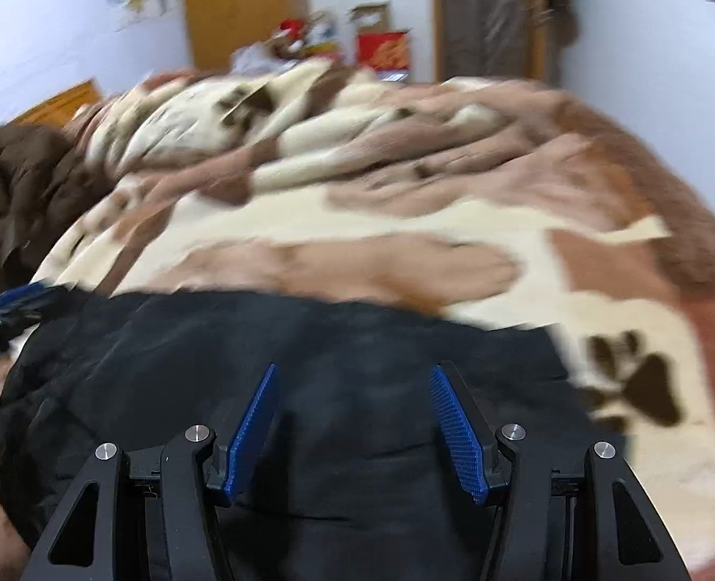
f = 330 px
Question: How far is pixel (175, 59) away from the paw-print blanket at (462, 227)?
Answer: The paw-print blanket at (462, 227) lies at a distance from pixel (175, 59) of about 2385 mm.

Question: Distance from camera: which is greater, pixel (330, 251) or pixel (362, 152)?
Answer: Checking pixel (330, 251) against pixel (362, 152), the farther from the camera turns out to be pixel (362, 152).

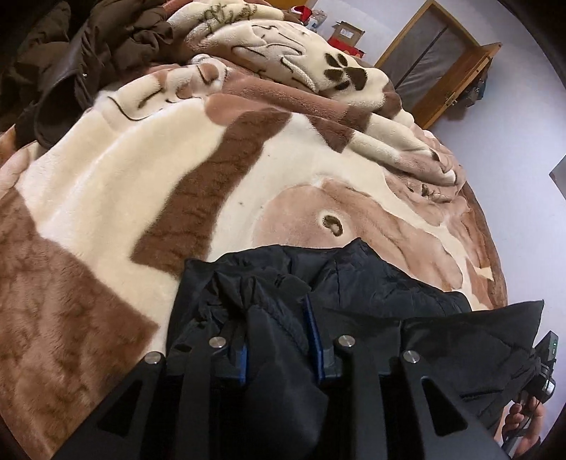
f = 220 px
Question: How far is the plush paw-print blanket at (106, 184) away from pixel (415, 264)?
Answer: Pixel (415, 264) lies at a distance from the plush paw-print blanket at (106, 184) of about 431 mm.

Question: Distance from camera: which is greater, pixel (347, 81) or the plush paw-print blanket at (106, 184)?
Answer: Checking pixel (347, 81) against the plush paw-print blanket at (106, 184), the farther from the camera turns out to be pixel (347, 81).

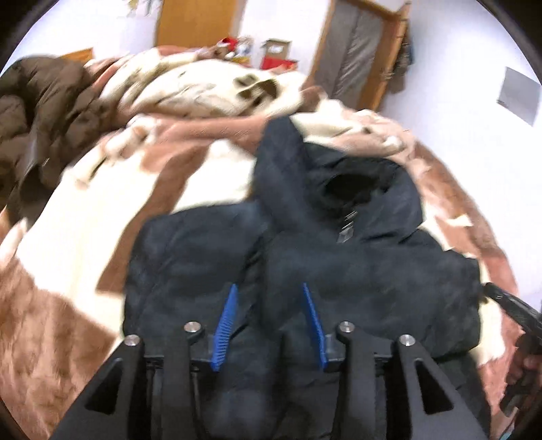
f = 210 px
Question: How far is the navy jacket at (305, 257) away from pixel (358, 196)?
Answer: Pixel (358, 196) lies at a distance from the navy jacket at (305, 257) of about 144 mm.

Question: Distance from camera: which is greater, pixel (358, 196) or the navy jacket at (305, 257)?
Answer: Checking pixel (358, 196) against the navy jacket at (305, 257), the farther from the camera turns out to be pixel (358, 196).

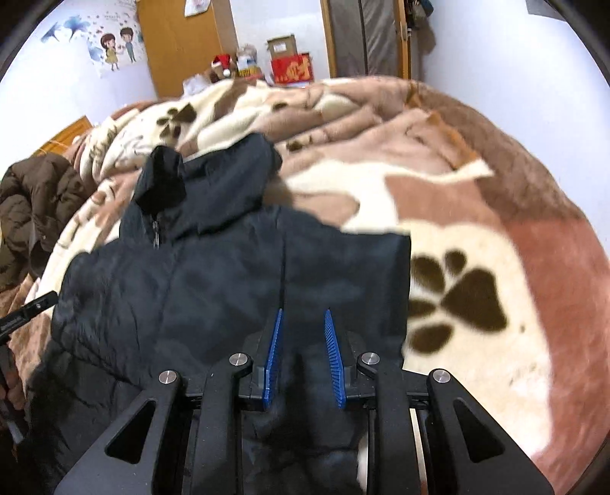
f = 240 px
Question: How far is pixel (385, 294) away from the paw-print blanket at (477, 229)?
Answer: The paw-print blanket at (477, 229) lies at a distance from pixel (385, 294) of about 171 mm.

Question: Distance from camera: which is greater, pixel (359, 166) or the paw-print blanket at (477, 229)?
Answer: Checking pixel (359, 166) against the paw-print blanket at (477, 229), the farther from the camera turns out to be pixel (359, 166).

